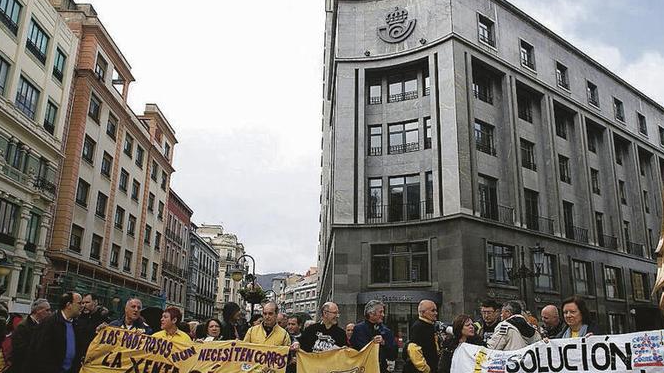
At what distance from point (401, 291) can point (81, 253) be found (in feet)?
79.3

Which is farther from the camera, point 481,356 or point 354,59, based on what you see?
point 354,59

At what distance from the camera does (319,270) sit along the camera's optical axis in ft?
209

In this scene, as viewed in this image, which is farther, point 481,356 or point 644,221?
point 644,221

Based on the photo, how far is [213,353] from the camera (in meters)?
6.88

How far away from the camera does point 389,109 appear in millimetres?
30955

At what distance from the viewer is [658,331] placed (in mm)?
5051

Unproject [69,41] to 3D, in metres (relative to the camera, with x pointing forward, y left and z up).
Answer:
(35.10, 18.83, 10.37)

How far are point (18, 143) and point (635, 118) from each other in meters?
47.5

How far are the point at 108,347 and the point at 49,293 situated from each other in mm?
29293

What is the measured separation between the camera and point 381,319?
7.66 metres

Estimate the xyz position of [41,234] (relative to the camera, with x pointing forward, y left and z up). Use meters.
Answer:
(31.67, 19.10, -3.18)

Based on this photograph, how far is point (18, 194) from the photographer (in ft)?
95.9

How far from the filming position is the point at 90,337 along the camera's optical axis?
281 inches

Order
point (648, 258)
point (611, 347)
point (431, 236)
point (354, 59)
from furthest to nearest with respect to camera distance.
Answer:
1. point (648, 258)
2. point (354, 59)
3. point (431, 236)
4. point (611, 347)

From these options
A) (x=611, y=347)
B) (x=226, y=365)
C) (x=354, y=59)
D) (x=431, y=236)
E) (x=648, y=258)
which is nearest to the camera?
(x=611, y=347)

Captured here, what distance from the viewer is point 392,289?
26525mm

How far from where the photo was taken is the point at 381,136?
3065cm

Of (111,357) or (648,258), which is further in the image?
(648,258)

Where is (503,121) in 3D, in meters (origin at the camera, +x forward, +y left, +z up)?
(31.36, -11.14, 4.19)

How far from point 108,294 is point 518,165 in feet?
105

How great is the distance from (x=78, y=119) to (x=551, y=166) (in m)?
33.8

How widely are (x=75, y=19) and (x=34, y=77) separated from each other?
9.51m
